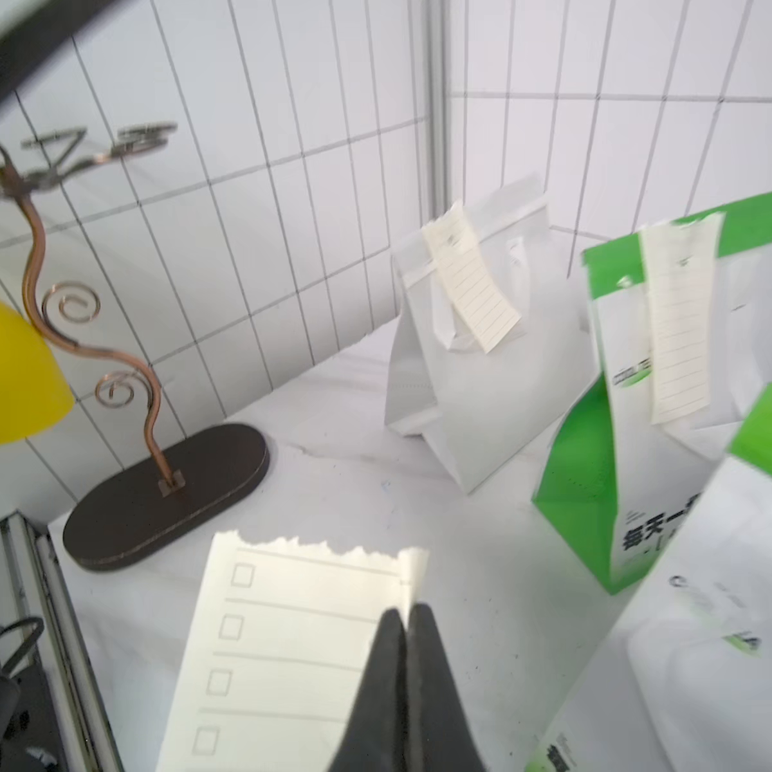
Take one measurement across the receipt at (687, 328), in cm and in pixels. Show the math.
True size ≈ 12.9 cm
Edges: (681, 224), (693, 412)
Size in the image = √((693 - 681)² + (412 - 224)²) = 188 px
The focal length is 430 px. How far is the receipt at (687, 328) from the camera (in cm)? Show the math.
Depth = focal length × true size / size in the image = 430 × 12.9 / 188 = 29.5 cm
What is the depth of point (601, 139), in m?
0.56
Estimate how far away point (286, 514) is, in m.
0.46
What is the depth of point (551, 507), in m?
0.42
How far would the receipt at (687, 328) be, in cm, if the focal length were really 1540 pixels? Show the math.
Depth = focal length × true size / size in the image = 1540 × 12.9 / 188 = 105.7 cm
